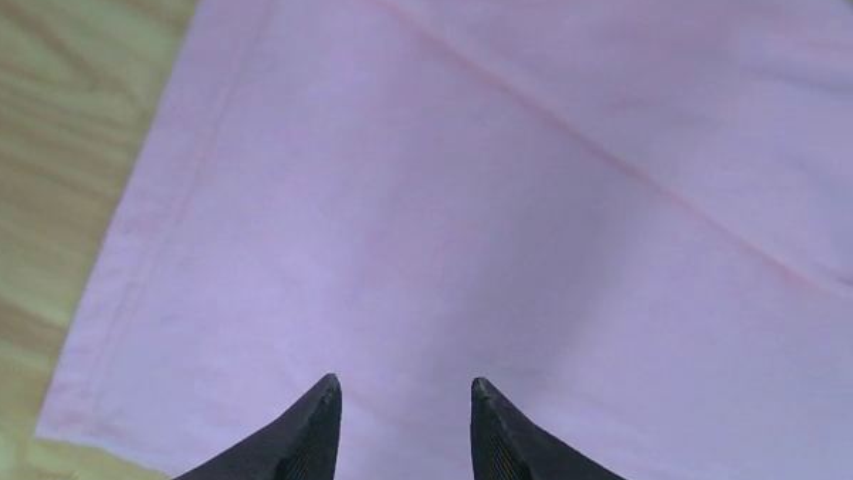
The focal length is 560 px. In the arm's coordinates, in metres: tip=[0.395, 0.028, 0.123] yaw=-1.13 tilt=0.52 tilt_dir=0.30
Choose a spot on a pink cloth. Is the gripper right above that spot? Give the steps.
Pink cloth: at (561, 183)
Where the gripper would land: (387, 276)
Offset right in the picture ~ 0.076 m
Offset up in the picture ~ 0.042 m
Picture right, in the arm's axes = (cos(yaw), sin(yaw)) = (cos(-1.13), sin(-1.13)) = (0.427, -0.904)
Picture up, in the arm's axes = (-sin(yaw), cos(yaw)) = (0.904, 0.427)
Move = offset right * picture right + offset up * picture up = 0.076 * (0.427, -0.904) + 0.042 * (0.904, 0.427) = (0.070, -0.051) m
Goal = tip + move = (0.395, 0.028) + (0.070, -0.051) = (0.465, -0.023) m
Length of the move = sqrt(0.070**2 + (-0.051)**2) = 0.087 m
Lined up (within 0.02 m)? 0.087 >= 0.02, so no
